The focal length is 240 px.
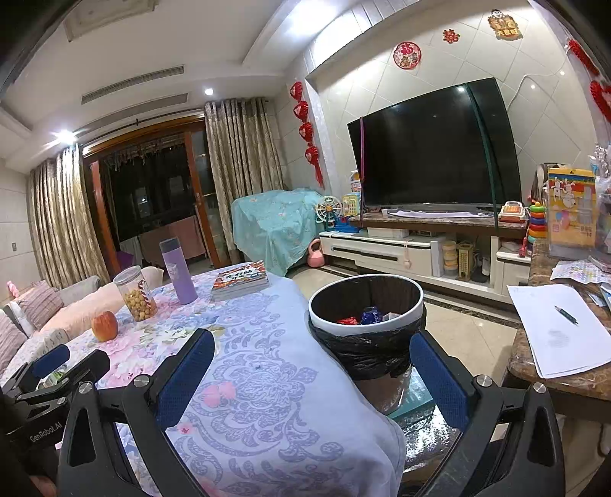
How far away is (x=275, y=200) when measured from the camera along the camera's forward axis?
2.454 m

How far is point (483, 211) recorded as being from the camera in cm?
103.6

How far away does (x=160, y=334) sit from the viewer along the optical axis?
441 millimetres

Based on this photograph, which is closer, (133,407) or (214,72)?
(133,407)

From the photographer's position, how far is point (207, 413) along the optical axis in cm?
23.1

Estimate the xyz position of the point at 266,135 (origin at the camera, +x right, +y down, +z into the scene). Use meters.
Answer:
(-0.584, -1.700, 2.784)

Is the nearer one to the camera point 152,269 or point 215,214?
point 152,269

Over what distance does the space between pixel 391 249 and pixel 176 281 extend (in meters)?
1.266

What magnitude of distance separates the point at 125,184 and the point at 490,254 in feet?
14.266

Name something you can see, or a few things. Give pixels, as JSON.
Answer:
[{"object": "marble side table", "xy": [578, 384]}, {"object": "bin", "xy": [366, 306]}]

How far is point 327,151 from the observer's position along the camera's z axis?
215.7 centimetres

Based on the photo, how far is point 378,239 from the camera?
5.126ft

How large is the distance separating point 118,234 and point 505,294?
14.881 ft

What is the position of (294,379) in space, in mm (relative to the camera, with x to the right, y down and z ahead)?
(-20, 148, 275)

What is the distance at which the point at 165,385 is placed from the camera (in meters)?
0.062

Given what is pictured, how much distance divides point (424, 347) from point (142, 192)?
159.60 inches

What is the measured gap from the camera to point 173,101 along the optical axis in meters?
1.892
